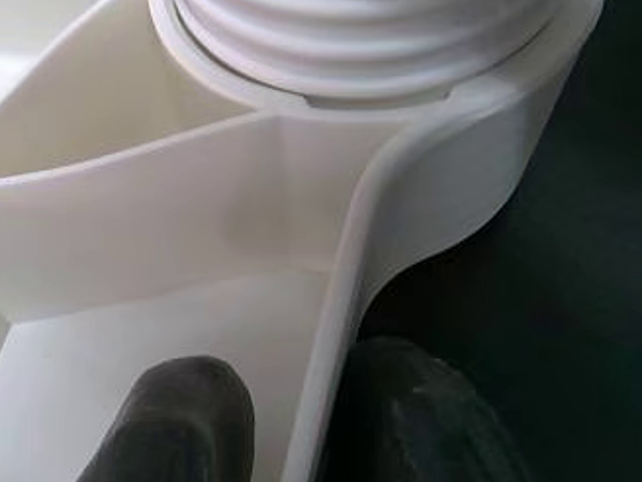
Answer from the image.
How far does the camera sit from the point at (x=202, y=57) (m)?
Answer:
Looks like 0.108 m.
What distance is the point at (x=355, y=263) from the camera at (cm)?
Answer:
9.3 cm or so.
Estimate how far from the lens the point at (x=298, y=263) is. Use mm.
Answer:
Looks like 130 mm.
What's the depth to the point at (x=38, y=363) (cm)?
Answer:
I'd estimate 13.0 cm.
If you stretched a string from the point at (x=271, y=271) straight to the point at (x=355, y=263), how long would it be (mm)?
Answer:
40 mm
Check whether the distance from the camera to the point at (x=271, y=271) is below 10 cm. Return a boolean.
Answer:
False
